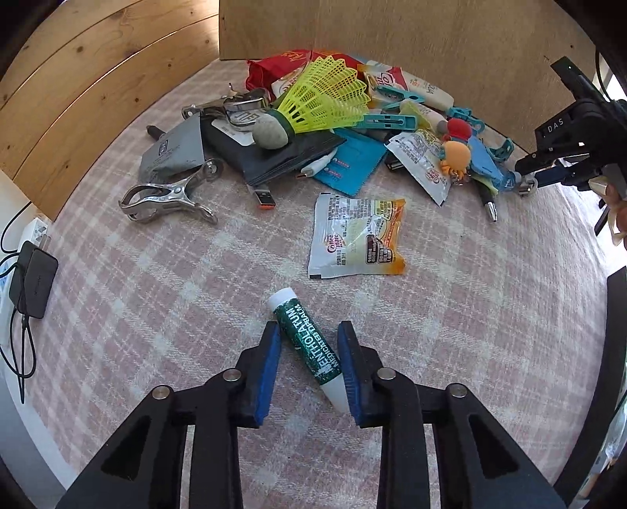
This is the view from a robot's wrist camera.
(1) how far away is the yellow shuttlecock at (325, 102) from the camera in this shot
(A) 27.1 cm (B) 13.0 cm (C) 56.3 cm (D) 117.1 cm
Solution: (B) 13.0 cm
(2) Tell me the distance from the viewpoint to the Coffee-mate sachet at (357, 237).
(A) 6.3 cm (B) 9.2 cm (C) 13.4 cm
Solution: (C) 13.4 cm
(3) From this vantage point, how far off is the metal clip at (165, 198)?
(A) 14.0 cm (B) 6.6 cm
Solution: (A) 14.0 cm
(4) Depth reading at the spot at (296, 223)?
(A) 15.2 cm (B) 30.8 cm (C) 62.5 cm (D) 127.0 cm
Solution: (A) 15.2 cm
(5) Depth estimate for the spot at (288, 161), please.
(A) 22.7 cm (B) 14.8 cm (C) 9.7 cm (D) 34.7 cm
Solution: (B) 14.8 cm
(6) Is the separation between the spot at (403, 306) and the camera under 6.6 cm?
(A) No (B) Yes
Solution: (A) No
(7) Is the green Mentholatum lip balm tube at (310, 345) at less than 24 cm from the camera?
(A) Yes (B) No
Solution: (A) Yes
